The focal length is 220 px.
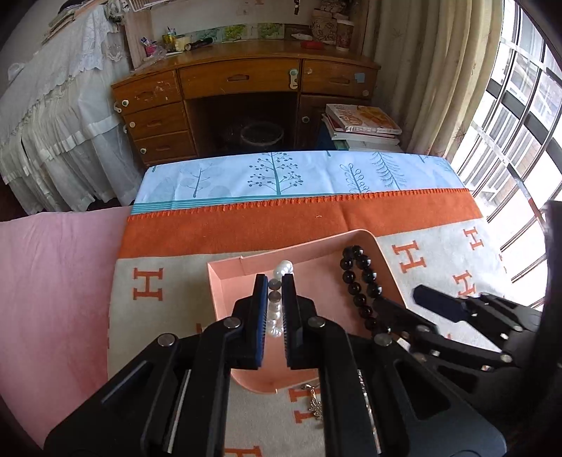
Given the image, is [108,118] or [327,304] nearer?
[327,304]

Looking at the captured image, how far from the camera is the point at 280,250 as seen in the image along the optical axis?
0.209 m

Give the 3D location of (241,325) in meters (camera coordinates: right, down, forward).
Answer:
(-0.013, 0.040, 0.076)

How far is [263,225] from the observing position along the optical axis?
0.279m

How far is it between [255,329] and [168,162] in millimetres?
1170

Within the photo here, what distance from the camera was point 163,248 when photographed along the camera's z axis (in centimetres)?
25.8

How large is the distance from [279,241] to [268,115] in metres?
0.969

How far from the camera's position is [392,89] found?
67.3 cm

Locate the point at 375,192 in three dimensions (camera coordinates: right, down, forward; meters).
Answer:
(0.157, -0.044, 0.312)

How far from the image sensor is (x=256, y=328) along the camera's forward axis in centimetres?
7.6

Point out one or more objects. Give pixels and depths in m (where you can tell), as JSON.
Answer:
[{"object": "peach tray", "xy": [225, 292], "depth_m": 0.220}, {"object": "white pearl bracelet", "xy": [283, 268]}, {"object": "wooden desk", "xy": [246, 98], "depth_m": 0.878}]

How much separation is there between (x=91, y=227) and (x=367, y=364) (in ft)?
2.073

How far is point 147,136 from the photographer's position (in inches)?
34.60

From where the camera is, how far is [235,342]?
0.232 ft

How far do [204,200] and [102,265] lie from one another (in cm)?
31.7

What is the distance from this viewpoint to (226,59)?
64.1 centimetres

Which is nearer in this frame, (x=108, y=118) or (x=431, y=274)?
(x=431, y=274)
